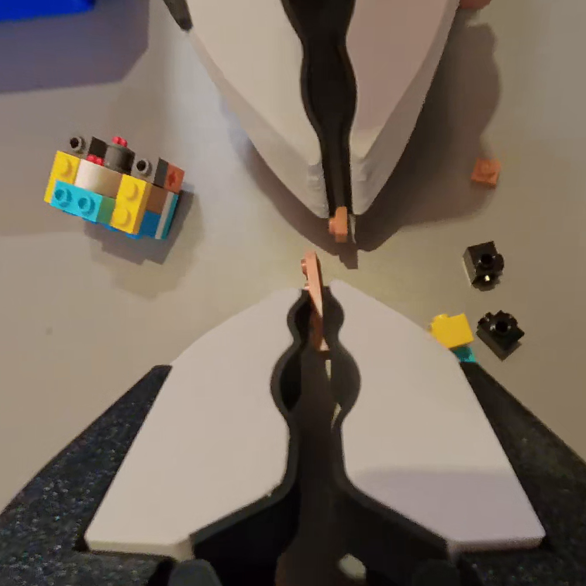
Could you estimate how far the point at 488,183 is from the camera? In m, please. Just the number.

0.149

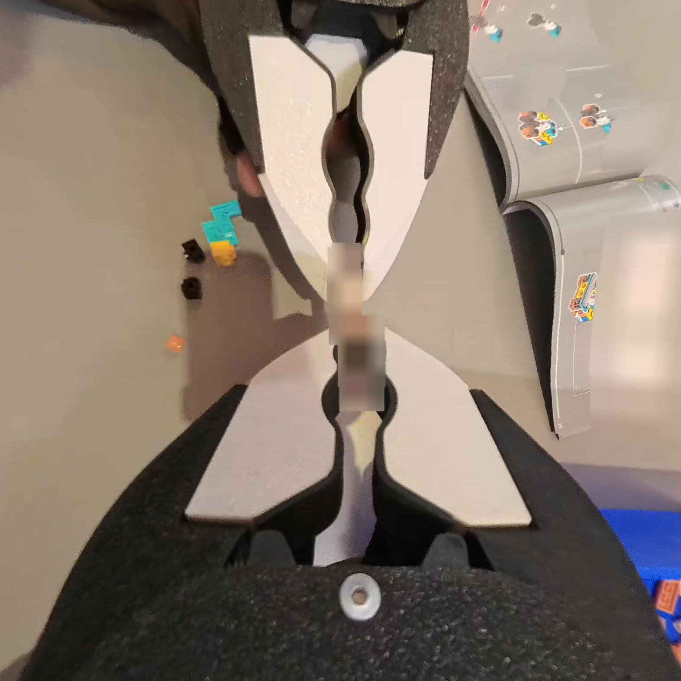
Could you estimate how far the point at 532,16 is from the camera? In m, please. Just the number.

0.262

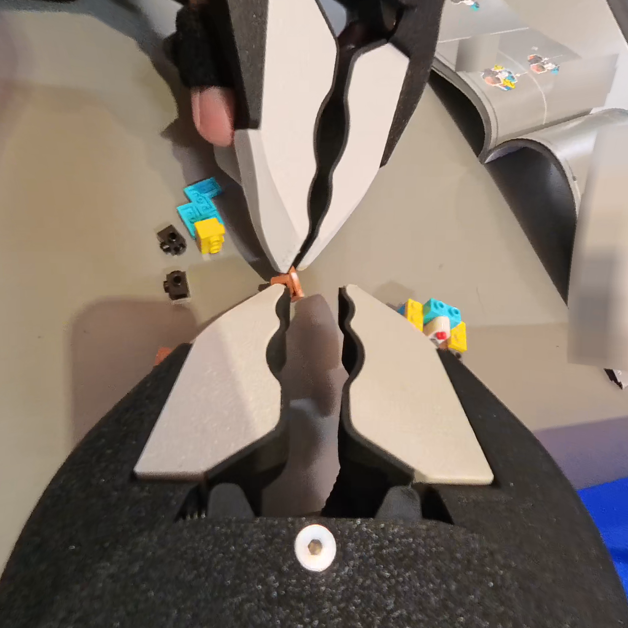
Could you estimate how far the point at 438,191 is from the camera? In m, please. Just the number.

0.212

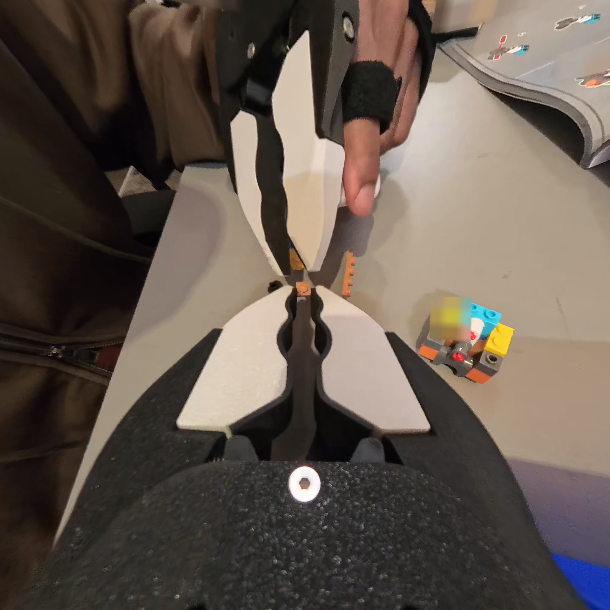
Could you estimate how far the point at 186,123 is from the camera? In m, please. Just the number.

0.248

